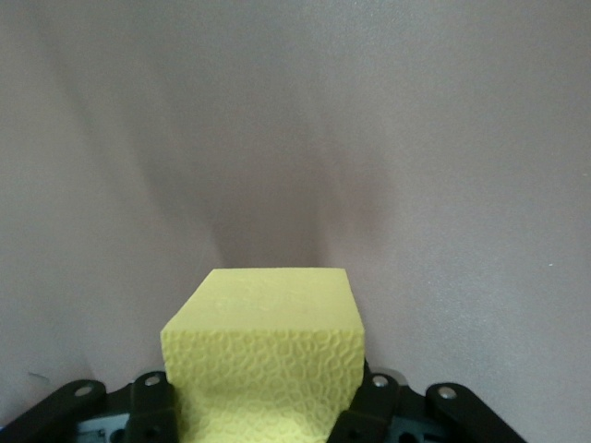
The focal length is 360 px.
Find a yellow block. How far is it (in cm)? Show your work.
Location: (263, 353)
Edge pixels: (163, 355), (363, 355)
Apparent span = 363 − 163 = 200 px
True span ≈ 6.0 cm
Distance from the camera = focal length × true span / apparent span = 360 × 6.0 / 200 = 10.8 cm
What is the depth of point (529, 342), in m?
0.203
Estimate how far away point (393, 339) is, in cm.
21.9
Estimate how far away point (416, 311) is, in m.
0.212
